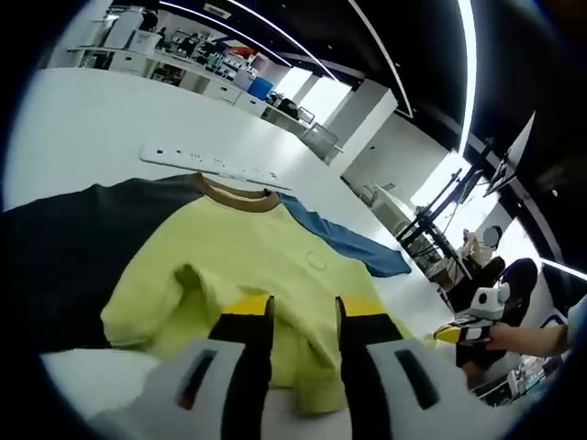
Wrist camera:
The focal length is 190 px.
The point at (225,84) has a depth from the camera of 1.61 m.
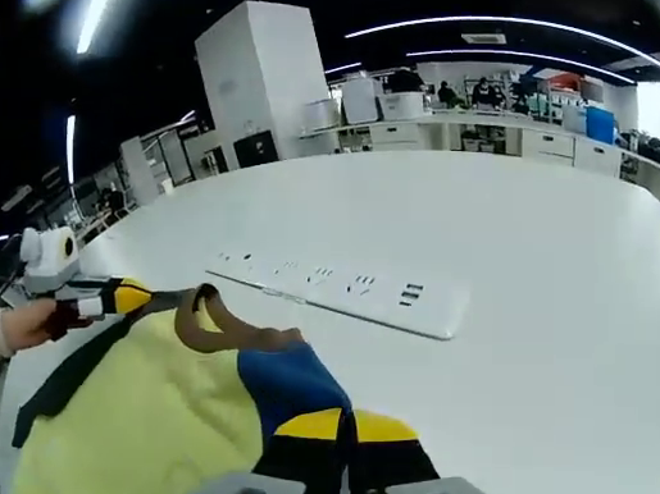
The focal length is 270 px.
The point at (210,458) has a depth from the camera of 0.10 m.
